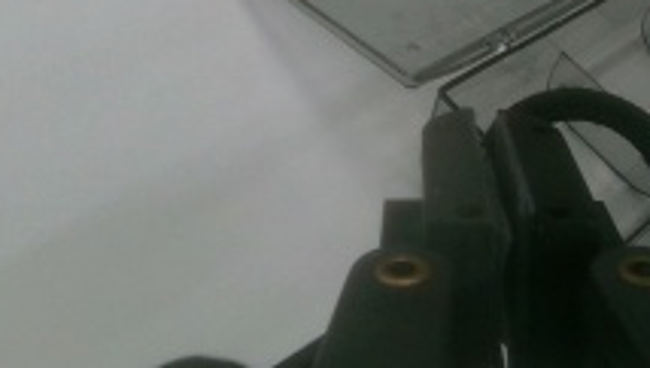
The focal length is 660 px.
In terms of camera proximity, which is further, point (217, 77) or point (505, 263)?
point (217, 77)

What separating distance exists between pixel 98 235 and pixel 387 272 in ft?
0.445

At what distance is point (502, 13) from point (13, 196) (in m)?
0.151

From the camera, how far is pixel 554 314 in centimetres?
7.6

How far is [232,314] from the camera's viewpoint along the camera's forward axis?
18.3 centimetres

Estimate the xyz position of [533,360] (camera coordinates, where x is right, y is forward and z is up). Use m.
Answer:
(0.025, 0.078, -0.021)

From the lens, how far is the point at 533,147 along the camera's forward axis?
3.52 inches

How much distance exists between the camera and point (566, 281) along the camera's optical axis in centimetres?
7.5

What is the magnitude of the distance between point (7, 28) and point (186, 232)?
0.095m

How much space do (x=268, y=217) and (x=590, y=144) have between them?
0.358 ft

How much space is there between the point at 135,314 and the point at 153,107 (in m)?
0.066

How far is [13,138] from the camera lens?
20.4 cm

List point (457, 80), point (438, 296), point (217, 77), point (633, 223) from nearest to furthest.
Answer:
point (438, 296), point (457, 80), point (633, 223), point (217, 77)

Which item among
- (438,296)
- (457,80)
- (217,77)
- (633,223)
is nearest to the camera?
(438,296)

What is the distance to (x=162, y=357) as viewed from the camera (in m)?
0.176

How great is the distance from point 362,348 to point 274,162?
148 mm

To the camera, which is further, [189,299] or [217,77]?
[217,77]

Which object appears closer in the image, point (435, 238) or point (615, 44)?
point (435, 238)

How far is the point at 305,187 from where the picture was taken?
0.668ft

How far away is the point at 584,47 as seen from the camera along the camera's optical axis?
0.220 meters

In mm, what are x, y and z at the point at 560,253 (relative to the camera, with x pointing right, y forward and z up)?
(28, 75, -8)

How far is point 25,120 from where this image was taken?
20.7 centimetres

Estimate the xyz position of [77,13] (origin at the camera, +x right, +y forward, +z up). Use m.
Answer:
(-0.082, 0.229, 0.057)
